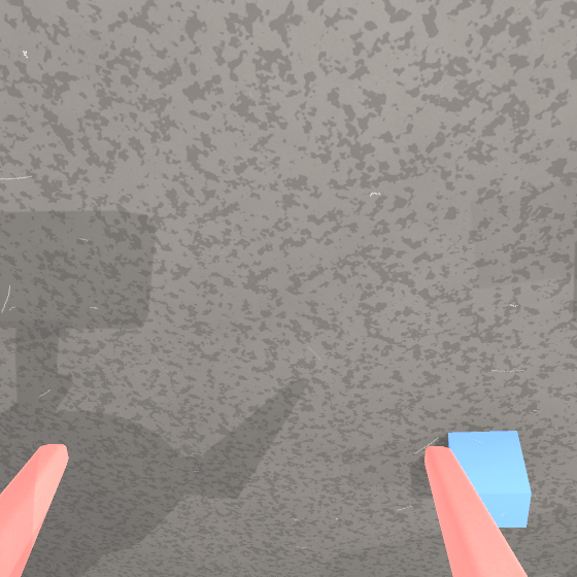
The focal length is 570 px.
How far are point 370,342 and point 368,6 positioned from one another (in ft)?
0.432

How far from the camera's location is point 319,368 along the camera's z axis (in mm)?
254

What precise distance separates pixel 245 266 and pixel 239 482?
0.164 metres

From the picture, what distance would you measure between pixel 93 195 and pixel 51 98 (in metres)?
0.036

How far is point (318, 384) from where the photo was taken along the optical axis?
10.30 inches

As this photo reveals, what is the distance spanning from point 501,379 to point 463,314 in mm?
44

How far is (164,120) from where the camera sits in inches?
7.11

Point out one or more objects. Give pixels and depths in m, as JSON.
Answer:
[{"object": "block", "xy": [496, 473], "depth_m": 0.256}]

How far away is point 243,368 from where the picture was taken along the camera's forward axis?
25.9 cm

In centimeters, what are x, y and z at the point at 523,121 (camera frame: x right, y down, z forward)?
(7.0, -5.0, 16.9)

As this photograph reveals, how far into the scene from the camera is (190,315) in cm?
24.0

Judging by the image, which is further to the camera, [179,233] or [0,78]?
[179,233]

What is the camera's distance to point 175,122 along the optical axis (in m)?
0.181

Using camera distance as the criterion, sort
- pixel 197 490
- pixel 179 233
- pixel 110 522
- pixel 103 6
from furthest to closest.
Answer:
pixel 110 522, pixel 197 490, pixel 179 233, pixel 103 6

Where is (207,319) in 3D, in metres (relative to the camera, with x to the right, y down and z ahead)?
(-0.034, 0.013, 0.240)

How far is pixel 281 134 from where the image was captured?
0.180m

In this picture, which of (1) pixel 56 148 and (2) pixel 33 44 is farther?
(1) pixel 56 148

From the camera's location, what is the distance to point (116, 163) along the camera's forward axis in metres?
0.193
